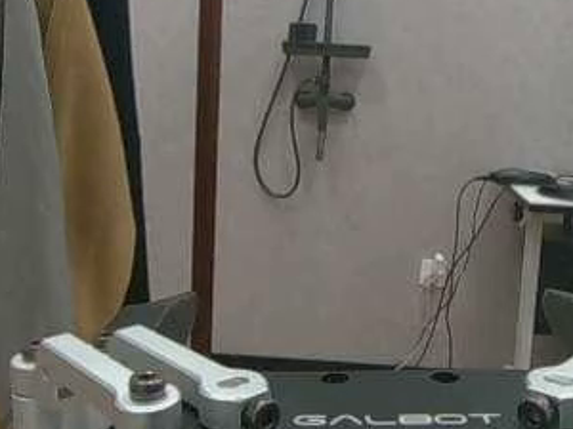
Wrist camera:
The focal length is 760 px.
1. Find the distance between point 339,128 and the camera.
About 2486mm
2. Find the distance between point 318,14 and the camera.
About 2411mm
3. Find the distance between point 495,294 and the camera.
About 2528mm
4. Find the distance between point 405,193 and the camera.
About 2509mm
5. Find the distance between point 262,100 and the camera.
About 2489mm
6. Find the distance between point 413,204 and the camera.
About 2514mm
